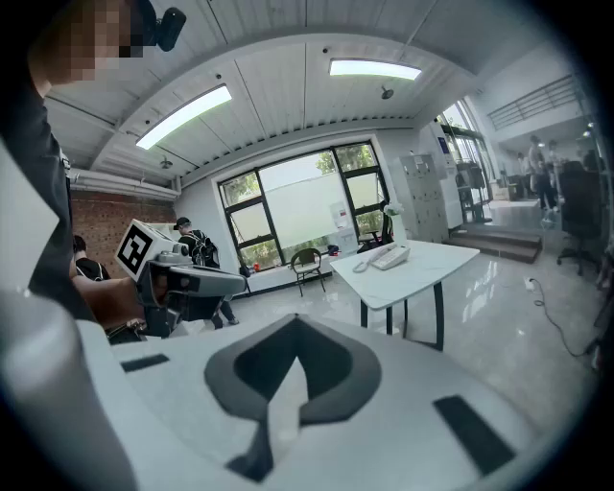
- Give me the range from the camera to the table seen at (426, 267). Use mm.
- Maybe 557 millimeters.
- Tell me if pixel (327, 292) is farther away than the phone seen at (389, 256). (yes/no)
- Yes
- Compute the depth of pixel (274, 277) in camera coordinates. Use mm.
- Looks like 2850 millimeters.
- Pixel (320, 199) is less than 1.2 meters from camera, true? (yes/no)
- No
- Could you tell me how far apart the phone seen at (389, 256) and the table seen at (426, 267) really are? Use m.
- The distance is about 0.206 meters.
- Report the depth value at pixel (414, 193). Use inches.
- 84.9 inches, roughly.
